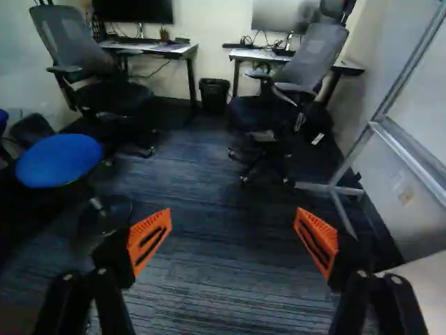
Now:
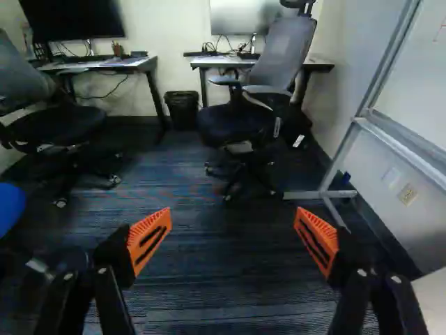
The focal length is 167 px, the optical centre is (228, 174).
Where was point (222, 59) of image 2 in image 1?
[258, 53]
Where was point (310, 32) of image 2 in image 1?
[342, 40]
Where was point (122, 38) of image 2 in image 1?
[169, 25]
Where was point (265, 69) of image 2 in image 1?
[297, 67]
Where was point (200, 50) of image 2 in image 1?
[238, 42]
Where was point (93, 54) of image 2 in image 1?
[142, 36]
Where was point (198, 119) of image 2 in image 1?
[227, 107]
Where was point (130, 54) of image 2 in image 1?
[174, 40]
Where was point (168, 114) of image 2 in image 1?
[199, 99]
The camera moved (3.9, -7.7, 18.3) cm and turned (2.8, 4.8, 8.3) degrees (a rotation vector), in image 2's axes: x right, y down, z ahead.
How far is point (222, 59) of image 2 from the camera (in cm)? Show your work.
Same point in image 1: (258, 53)
Lens distortion: small
Corrected for the turn = (258, 53) rotated by (-2.8, -4.8, -8.3) degrees = (227, 64)
Shift in x = 227 − 222 = 5 px, too small to triangulate
Depth ≈ 146.7 cm
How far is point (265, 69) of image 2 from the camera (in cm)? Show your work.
Same point in image 1: (297, 67)
Lens distortion: small
Corrected for the turn = (297, 67) rotated by (-2.8, -4.8, -8.3) degrees = (265, 73)
Shift in y = 73 − 69 = 4 px, too small to triangulate
Depth ≈ 101.0 cm
